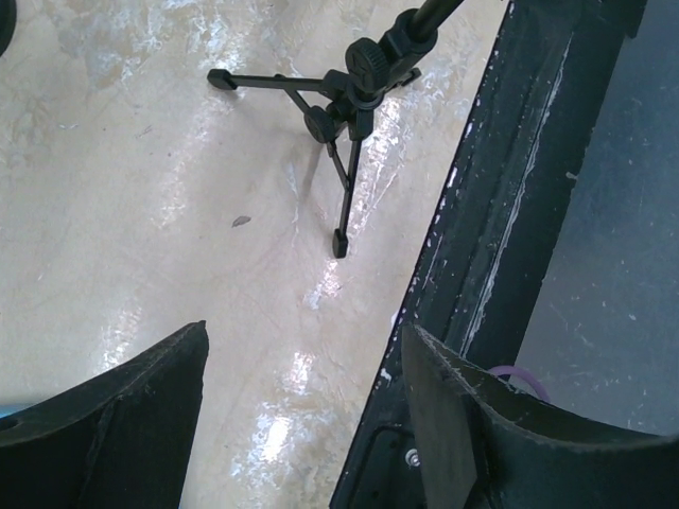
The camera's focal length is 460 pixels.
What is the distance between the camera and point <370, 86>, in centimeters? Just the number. 19.4
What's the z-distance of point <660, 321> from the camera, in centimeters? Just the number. 42.6
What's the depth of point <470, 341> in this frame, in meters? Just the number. 0.376
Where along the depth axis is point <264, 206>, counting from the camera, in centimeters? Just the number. 34.0
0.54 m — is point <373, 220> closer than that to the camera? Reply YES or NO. YES
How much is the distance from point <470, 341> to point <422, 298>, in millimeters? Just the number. 55
